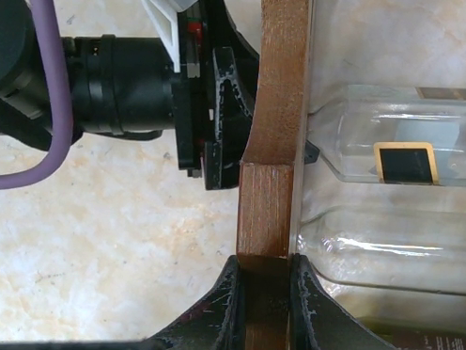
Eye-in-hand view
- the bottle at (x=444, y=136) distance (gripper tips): 18.8 centimeters
